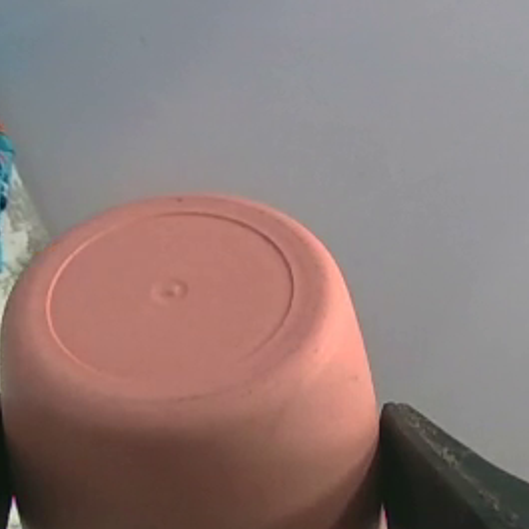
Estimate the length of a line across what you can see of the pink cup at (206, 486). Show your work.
True span ≈ 5.7 cm
Opposite edges: (22, 517), (371, 459)
Apparent span = √((371 - 22)² + (517 - 459)²) = 354 px
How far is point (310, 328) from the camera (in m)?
0.110
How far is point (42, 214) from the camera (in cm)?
83.5
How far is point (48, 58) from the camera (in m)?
0.760
